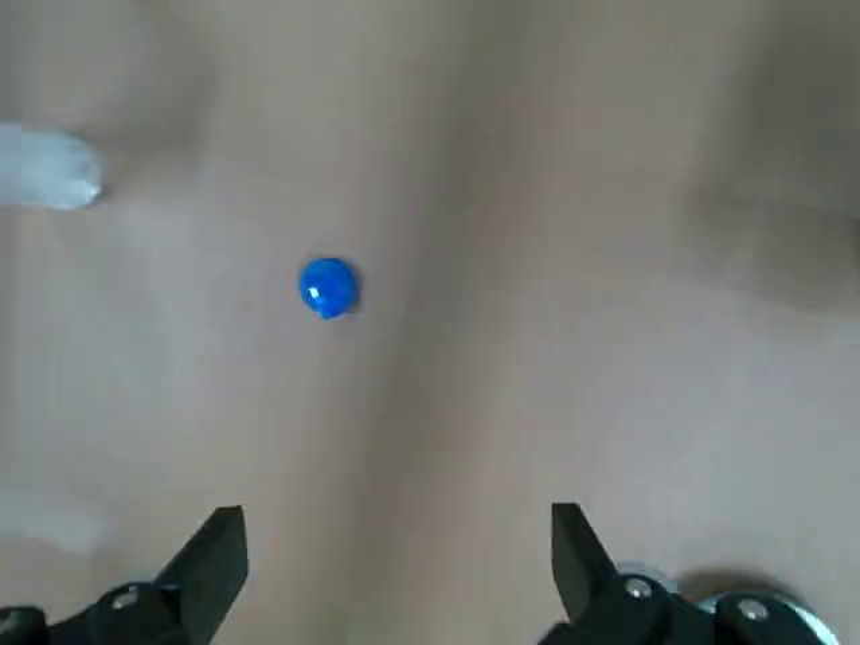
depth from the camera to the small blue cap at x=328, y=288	56.6 cm
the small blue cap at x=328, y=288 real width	6.9 cm
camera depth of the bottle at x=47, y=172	54.2 cm
